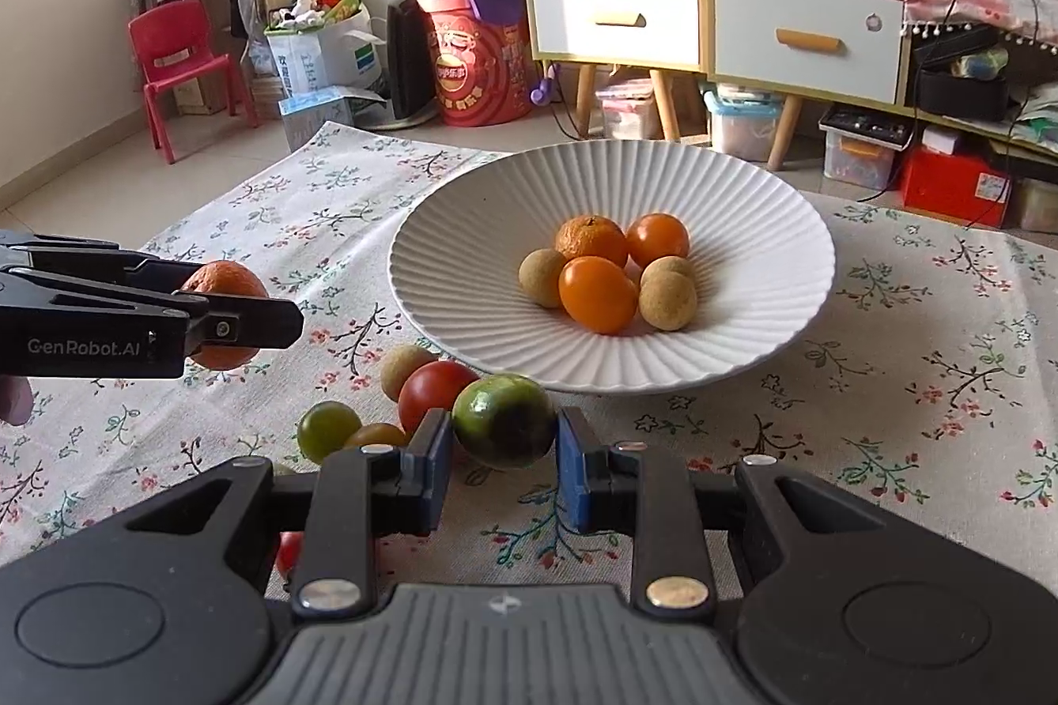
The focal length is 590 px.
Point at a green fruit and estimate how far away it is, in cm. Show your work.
Pixel: (505, 419)
Endpoints: (504, 374), (504, 469)
Size in pixels = 469 - 374 = 95 px
True size ~ 2.4 cm
Distance = focal length * true size / size in pixels = 590 * 2.4 / 95 = 14.9 cm
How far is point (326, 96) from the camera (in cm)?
143.6
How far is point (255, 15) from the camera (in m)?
1.53
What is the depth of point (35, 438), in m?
0.25
